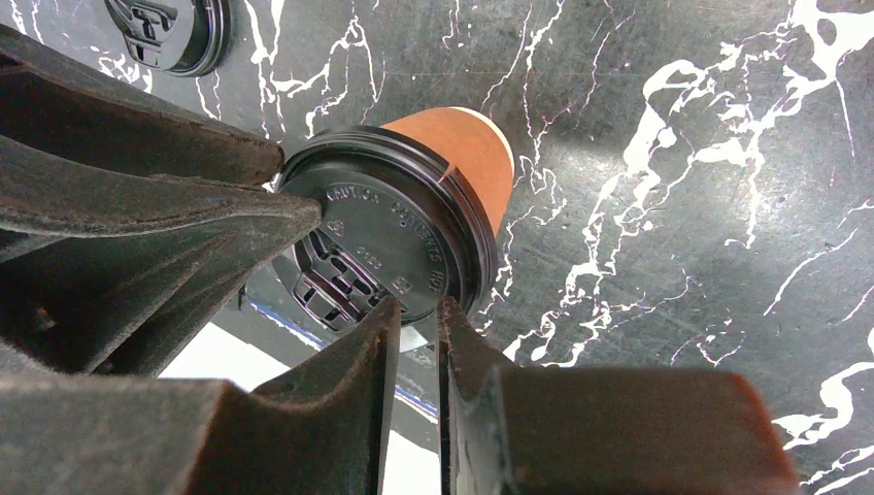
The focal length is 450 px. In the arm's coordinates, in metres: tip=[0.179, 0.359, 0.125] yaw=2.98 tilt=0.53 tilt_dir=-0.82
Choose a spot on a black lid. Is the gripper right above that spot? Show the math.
Black lid: at (402, 242)
Going straight down, the gripper lands at: (425, 290)
Error right in the image ≈ -0.008 m
Error up in the image ≈ 0.018 m
Image right, in the arm's axes = (cos(yaw), sin(yaw)) = (cos(2.98), sin(2.98)) = (-0.987, 0.161)
Image up, in the arm's axes = (-sin(yaw), cos(yaw)) = (-0.161, -0.987)
Move = error right × image right + error up × image up = -0.008 × (-0.987, 0.161) + 0.018 × (-0.161, -0.987) = (0.005, -0.019) m
Target = tip + move = (0.179, 0.359) + (0.005, -0.019) = (0.184, 0.340) m
Distance to move = √(0.005² + (-0.019)²) = 0.01965 m
Lined up (within 0.02 m)? 0.01965 < 0.02, so yes
